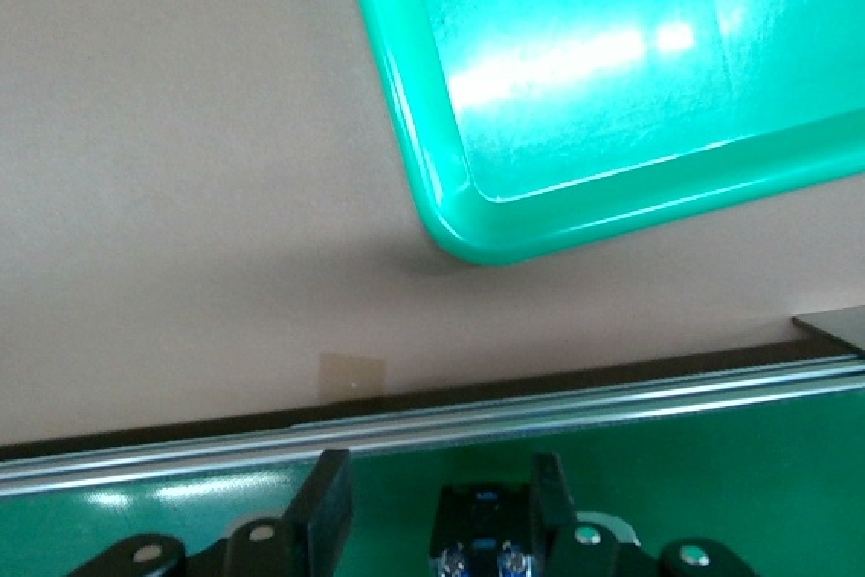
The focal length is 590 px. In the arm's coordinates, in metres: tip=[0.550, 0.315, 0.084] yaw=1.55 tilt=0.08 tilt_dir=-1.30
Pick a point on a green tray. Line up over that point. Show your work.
Green tray: at (606, 69)
Spot straight below the gripper: (453, 451)
Gap right in the image ≈ 0.054 m
Gap up in the image ≈ 0.128 m
Image right, in the arm's axes = (cos(yaw), sin(yaw)) = (cos(1.55), sin(1.55)) = (0.021, 1.000)
Image up, in the arm's axes = (-sin(yaw), cos(yaw)) = (-1.000, 0.021)
Move = gap right · image right + gap up · image up = 0.054 · (0.021, 1.000) + 0.128 · (-1.000, 0.021) = (-0.127, 0.057) m
Goal = tip + move = (0.550, 0.315) + (-0.127, 0.057) = (0.423, 0.372) m
Distance to move = √((-0.127)² + 0.057²) = 0.139 m
Lined up before the move (within 0.02 m)? 0.139 ≥ 0.02, so no
